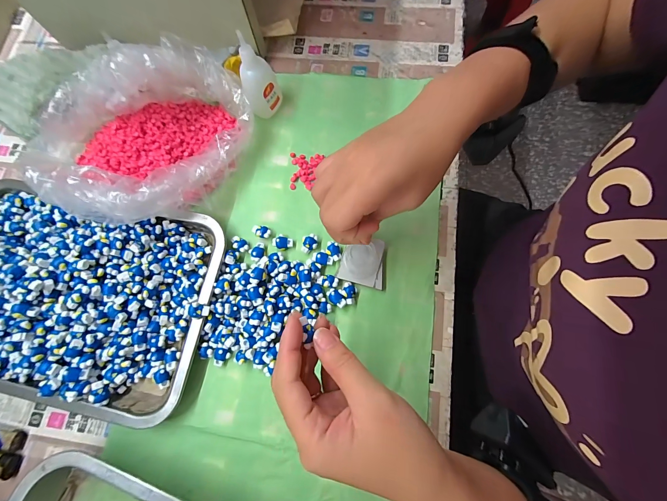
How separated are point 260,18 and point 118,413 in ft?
1.591

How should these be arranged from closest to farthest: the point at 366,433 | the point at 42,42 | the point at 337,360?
the point at 366,433
the point at 337,360
the point at 42,42

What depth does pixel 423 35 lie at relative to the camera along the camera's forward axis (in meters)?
0.378

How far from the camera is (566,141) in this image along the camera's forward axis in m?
1.081

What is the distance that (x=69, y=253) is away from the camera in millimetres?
281

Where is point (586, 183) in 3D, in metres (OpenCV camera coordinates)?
(0.159, -0.042, 0.180)

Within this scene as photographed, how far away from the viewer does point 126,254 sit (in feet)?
0.961

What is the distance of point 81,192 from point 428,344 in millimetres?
344

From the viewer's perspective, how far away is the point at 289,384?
0.565ft

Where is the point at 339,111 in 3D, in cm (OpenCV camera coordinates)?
(0.7, -17.5, 36.0)

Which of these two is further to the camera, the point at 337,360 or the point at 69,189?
the point at 69,189

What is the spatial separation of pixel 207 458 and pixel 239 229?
227 mm

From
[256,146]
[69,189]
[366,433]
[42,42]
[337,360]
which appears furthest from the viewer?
[42,42]

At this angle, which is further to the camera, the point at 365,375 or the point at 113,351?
the point at 113,351

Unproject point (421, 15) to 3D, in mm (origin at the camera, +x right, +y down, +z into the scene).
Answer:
(118, -316, 386)

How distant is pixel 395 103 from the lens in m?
0.354

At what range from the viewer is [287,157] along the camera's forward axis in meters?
0.348

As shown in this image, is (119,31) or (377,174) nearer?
(377,174)

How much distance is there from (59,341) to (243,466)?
0.687ft

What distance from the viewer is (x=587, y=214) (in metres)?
0.171

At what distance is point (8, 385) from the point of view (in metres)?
0.276

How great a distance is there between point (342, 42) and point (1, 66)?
0.450 meters

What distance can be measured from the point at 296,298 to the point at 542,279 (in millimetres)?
208
